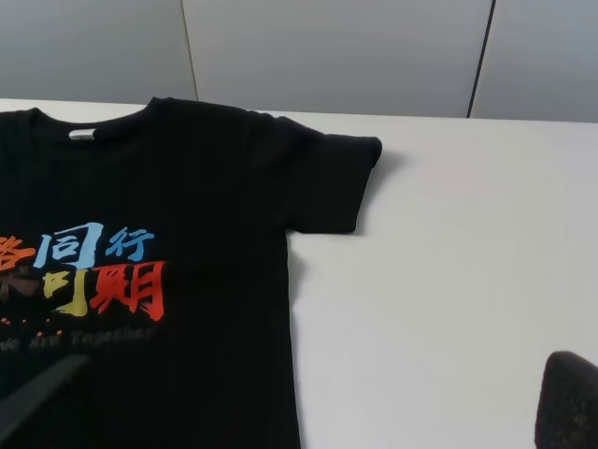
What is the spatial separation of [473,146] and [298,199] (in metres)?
0.212

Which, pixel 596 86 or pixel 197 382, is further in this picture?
pixel 596 86

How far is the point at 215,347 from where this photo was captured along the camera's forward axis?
447 millimetres

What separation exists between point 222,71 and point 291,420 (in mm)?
491

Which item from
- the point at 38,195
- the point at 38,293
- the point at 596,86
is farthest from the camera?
the point at 596,86

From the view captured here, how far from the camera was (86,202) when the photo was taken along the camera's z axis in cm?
57.3

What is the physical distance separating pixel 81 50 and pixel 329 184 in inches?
15.69

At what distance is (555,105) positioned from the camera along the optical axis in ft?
2.399

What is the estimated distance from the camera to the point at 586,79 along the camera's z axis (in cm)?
70.4

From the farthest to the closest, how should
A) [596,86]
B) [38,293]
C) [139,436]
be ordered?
[596,86], [38,293], [139,436]

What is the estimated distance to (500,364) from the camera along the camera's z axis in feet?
1.421

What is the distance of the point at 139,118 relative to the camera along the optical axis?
664mm

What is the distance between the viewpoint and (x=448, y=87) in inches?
28.75

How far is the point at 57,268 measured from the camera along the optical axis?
1.675 feet

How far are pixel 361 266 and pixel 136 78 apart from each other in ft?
1.439

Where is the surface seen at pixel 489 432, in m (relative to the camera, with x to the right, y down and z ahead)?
(0.133, 0.141, 0.395)

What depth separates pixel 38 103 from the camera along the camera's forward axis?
0.707 m

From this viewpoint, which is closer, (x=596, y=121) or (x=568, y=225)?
(x=568, y=225)

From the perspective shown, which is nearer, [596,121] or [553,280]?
[553,280]

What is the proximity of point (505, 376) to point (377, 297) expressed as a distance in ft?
0.380

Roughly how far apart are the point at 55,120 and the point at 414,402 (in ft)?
1.709

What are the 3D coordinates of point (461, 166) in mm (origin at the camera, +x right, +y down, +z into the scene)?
(175, -67, 603)

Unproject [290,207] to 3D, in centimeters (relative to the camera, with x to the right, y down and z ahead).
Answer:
(-0.7, -2.2, 56.0)
